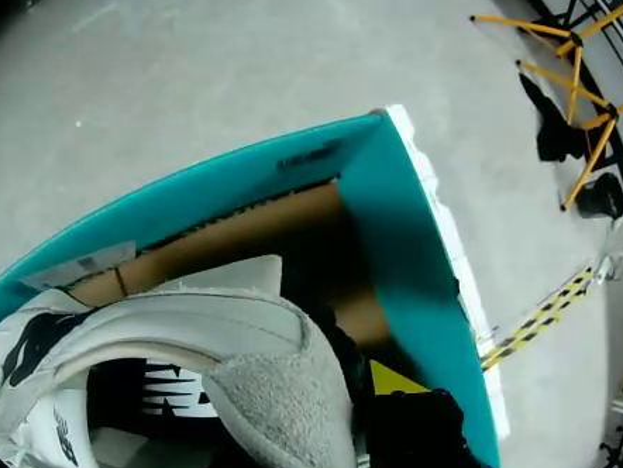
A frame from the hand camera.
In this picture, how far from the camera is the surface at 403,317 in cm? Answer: 23.9 centimetres.
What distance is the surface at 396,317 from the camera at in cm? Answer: 25.6 centimetres.
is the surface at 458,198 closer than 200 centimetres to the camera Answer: Yes.
